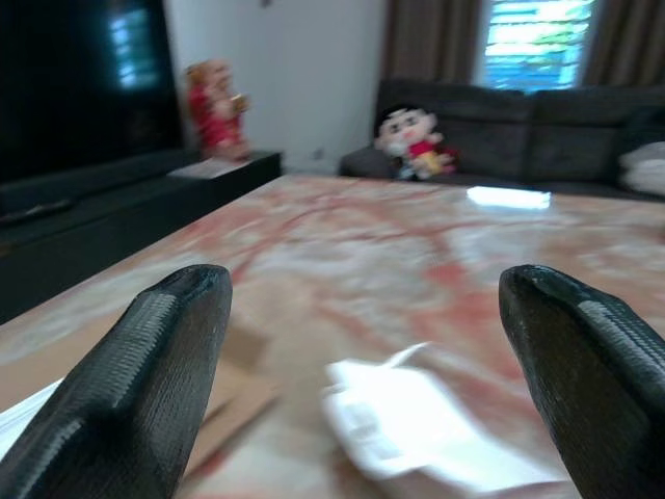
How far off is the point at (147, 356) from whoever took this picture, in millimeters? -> It's 61 mm away.
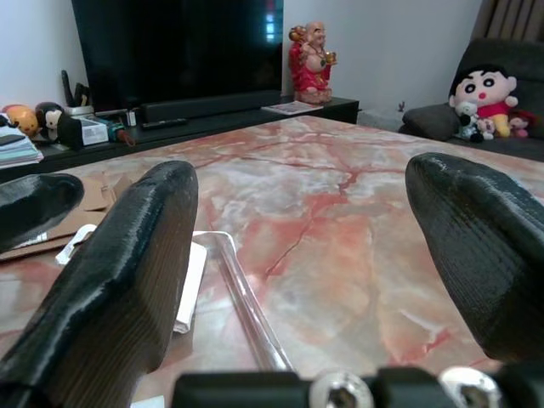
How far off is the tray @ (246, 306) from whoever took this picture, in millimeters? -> It's 262 mm away.
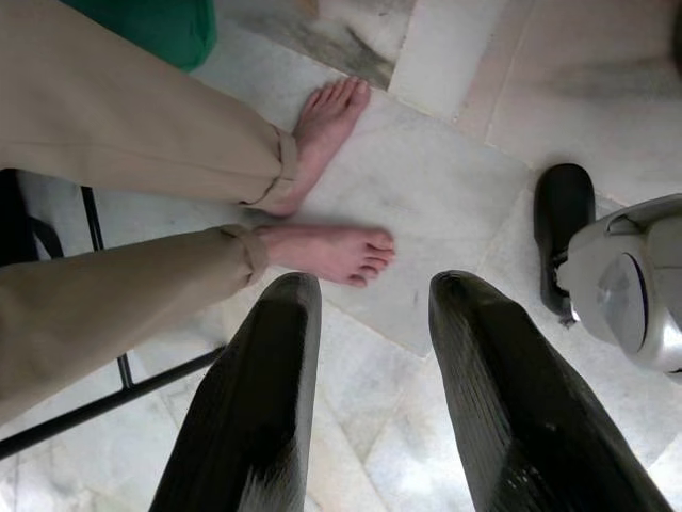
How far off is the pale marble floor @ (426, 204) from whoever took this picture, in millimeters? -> It's 629 mm away.
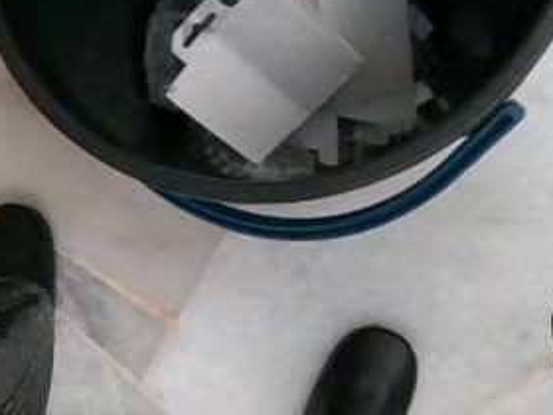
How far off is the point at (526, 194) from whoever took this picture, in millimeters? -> It's 622 mm away.
